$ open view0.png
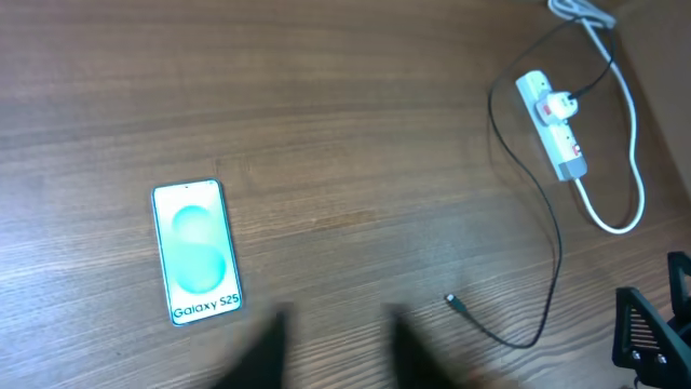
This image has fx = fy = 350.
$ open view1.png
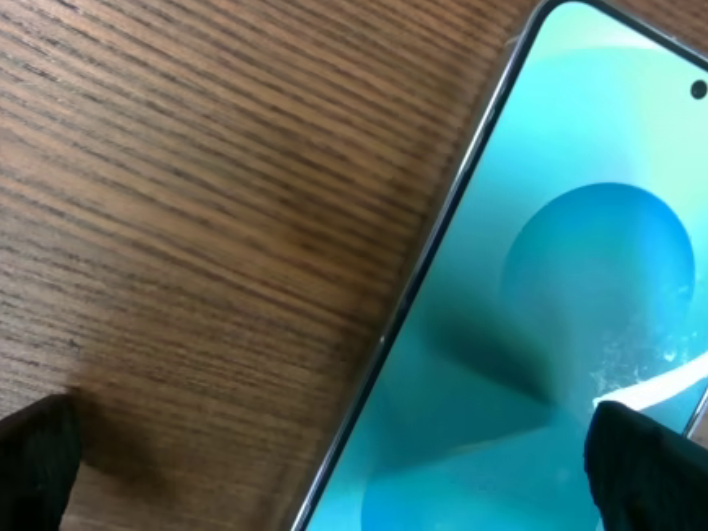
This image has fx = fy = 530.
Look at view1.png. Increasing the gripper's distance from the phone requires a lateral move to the left.
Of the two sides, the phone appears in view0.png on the left.
